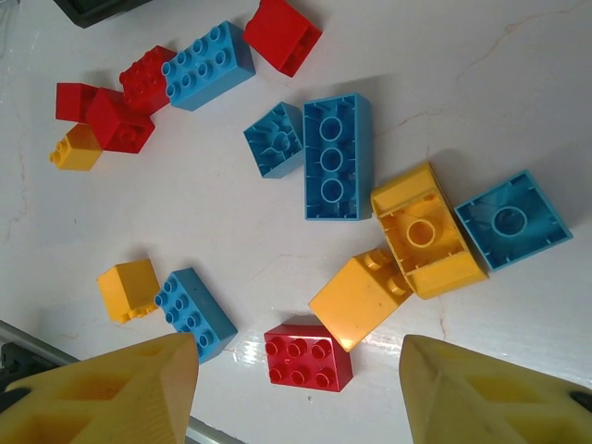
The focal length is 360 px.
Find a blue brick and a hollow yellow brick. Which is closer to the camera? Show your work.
Blue brick: pixel (512, 222), depth ≈ 15.0 cm
Hollow yellow brick: pixel (368, 289), depth ≈ 17.3 cm
Depths: 15.0 < 17.3
Closer to the camera: blue brick
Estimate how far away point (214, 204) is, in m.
0.265
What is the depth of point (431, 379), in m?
0.075
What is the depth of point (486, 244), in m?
0.156
